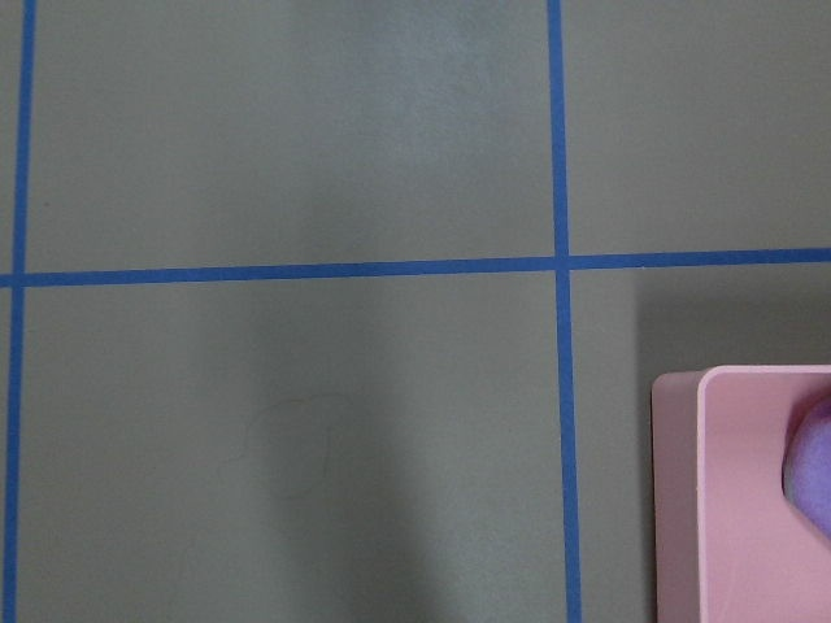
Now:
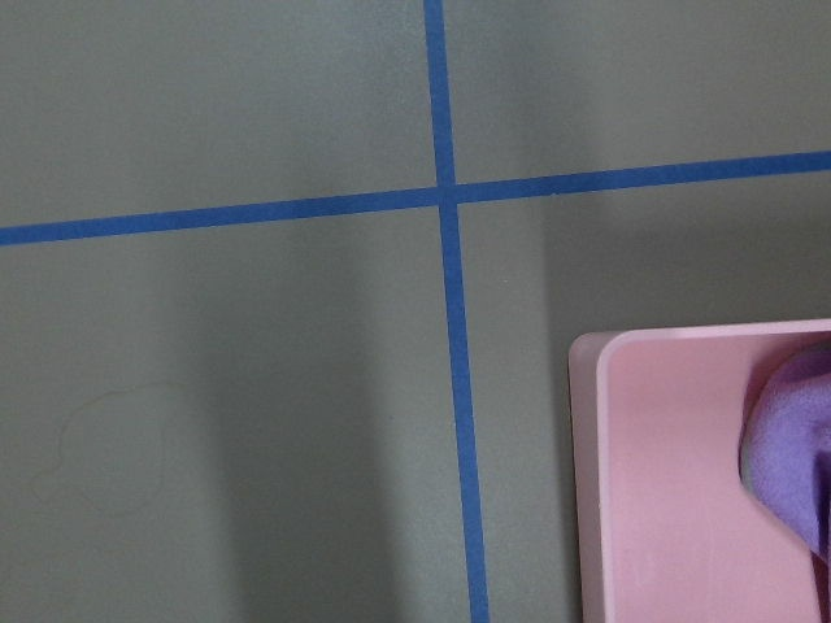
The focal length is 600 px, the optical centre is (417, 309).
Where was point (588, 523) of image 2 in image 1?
[677, 511]
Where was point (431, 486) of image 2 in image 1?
[540, 487]
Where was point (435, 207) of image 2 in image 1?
[552, 271]
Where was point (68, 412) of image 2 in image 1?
[255, 413]
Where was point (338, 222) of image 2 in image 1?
[477, 278]
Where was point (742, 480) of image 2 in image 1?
[784, 494]
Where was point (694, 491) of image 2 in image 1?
[746, 501]
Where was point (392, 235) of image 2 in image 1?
[519, 290]
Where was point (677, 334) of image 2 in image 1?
[753, 370]
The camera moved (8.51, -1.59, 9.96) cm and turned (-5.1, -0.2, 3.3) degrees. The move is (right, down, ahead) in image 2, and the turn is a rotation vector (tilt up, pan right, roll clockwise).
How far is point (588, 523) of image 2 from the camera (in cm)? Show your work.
Match in image 1: (677, 511)
Lens distortion: small
With the camera's turn undone = (677, 511) rotated by (5.1, 0.2, -3.3) degrees = (683, 439)
Parallax in x = 683 − 588 = 95 px
Pixels from centre = 683 − 417 = 266 px
Depth = (focal length × move right − pixels from centre × move ahead) ÷ parallax = (600 × 8.51 − 266 × 9.96) ÷ 95 = (5106 − 2649.36) ÷ 95 = 2456.64 ÷ 95 = 25.9 cm
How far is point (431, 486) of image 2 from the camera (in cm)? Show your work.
Match in image 1: (540, 487)
Lens distortion: small
With the camera's turn undone = (540, 487) rotated by (5.1, 0.2, -3.3) degrees = (548, 423)
Parallax in x = 548 − 431 = 117 px
Pixels from centre = 548 − 417 = 131 px
Depth = (focal length × move right − pixels from centre × move ahead) ÷ parallax = (600 × 8.51 − 131 × 9.96) ÷ 117 = (5106 − 1304.76) ÷ 117 = 3801.24 ÷ 117 = 32.5 cm
